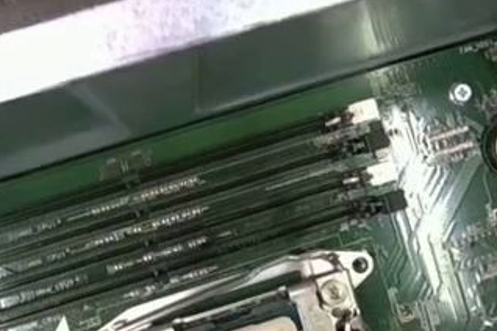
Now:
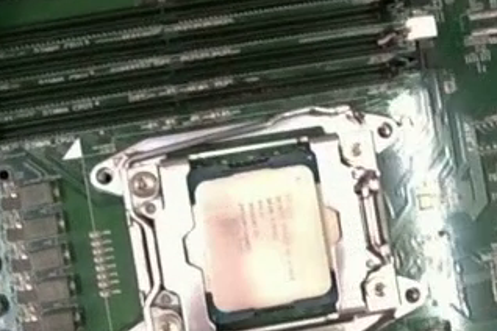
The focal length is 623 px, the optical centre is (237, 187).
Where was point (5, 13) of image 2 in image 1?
out of view
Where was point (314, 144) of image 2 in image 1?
[293, 292]
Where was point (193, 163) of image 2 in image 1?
[177, 327]
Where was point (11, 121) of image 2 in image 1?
out of view
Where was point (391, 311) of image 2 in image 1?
out of view
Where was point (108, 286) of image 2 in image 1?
out of view
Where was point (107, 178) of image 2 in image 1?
out of view
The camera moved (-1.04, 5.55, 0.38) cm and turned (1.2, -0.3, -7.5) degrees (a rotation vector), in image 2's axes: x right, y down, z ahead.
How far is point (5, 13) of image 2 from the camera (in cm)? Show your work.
In image 1: out of view, so can't triangulate
Estimated depth ≈ 20.1 cm
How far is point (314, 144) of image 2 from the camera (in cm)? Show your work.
In image 1: (293, 292)
Lens distortion: small
With the camera's turn undone = (293, 292) rotated by (-1.2, 0.3, 7.5) degrees = (281, 312)
Parallax in y = 312 − 144 = 168 px
Pixels from centre = 312 − 187 = 125 px
Depth = (focal length × move down − pixels from centre × move ahead) / parallax = (623 × 5.55 − 125 × 0.38) / 168 = (3457.65 − 47.5) / 168 = 3410.15 / 168 = 20.3 cm
